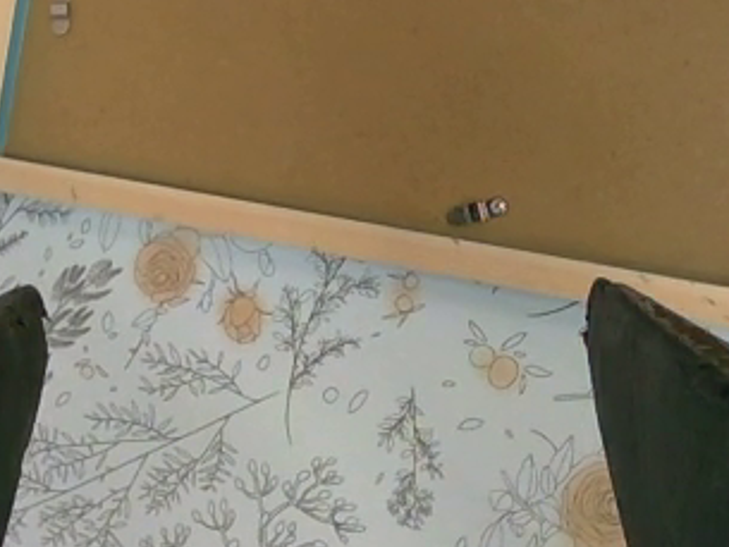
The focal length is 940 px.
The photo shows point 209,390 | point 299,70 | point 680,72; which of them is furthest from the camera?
point 209,390

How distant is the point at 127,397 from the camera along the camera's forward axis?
1.312 feet

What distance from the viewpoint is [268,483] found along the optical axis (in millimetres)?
391

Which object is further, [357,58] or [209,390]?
[209,390]

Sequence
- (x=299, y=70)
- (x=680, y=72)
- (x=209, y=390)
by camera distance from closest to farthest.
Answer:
(x=680, y=72), (x=299, y=70), (x=209, y=390)

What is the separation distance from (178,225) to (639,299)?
283 mm

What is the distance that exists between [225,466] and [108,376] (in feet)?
0.208

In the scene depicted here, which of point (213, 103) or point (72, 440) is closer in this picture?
point (213, 103)

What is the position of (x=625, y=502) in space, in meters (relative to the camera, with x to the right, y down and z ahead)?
(0.036, 0.031, 0.134)

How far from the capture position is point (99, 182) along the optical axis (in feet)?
1.230

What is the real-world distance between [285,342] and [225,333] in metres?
0.026

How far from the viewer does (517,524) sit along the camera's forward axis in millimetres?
374

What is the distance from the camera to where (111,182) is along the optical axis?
374 mm

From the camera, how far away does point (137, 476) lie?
0.401 metres

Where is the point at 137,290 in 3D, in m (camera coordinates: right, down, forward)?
(-0.096, 0.007, 0.396)

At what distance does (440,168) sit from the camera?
1.185 ft

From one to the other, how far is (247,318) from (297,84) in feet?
0.322

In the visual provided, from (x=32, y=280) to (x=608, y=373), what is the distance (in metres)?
0.320

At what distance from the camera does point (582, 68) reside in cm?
35.0

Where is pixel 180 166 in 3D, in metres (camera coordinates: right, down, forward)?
(-0.076, -0.044, 0.380)

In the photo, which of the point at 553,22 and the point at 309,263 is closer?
the point at 553,22

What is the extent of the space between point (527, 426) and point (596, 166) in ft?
0.340

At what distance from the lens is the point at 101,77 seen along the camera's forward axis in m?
0.384
